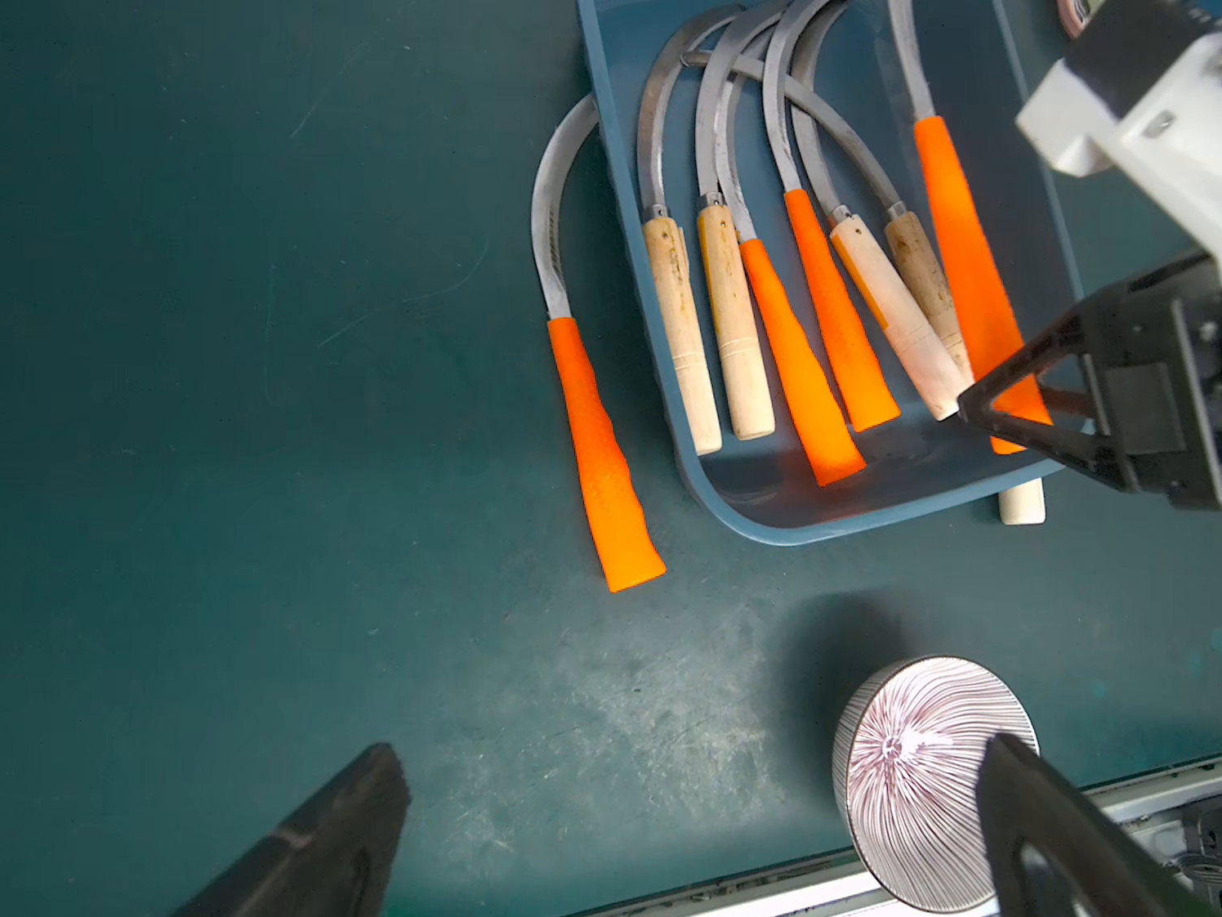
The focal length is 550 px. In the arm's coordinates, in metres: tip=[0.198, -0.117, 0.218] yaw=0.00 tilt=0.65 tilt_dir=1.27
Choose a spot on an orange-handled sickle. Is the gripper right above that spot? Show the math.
Orange-handled sickle: pixel (631, 563)
Spot straight below the gripper: (587, 638)
Error right in the image ≈ 0.021 m
Error up in the image ≈ 0.038 m
Image right, in the arm's axes = (cos(yaw), sin(yaw)) = (cos(0.00), sin(0.00)) = (1.000, 0.000)
Image up, in the arm's axes = (-sin(yaw), cos(yaw)) = (0.000, 1.000)
Move = error right · image right + error up · image up = 0.021 · (1.000, 0.000) + 0.038 · (0.000, 1.000) = (0.021, 0.038) m
New position = tip + move = (0.198, -0.117) + (0.021, 0.038) = (0.219, -0.079) m
Length of the move = √(0.021² + 0.038²) = 0.043 m
Lined up (within 0.02 m)? 0.043 ≥ 0.02, so no
